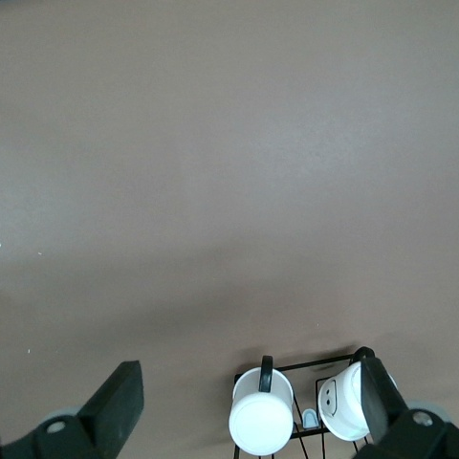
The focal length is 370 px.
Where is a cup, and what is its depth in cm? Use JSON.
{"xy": [260, 423], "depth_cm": 48.6}
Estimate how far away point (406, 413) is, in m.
0.108
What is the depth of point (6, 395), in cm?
61.9
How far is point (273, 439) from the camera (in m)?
0.488
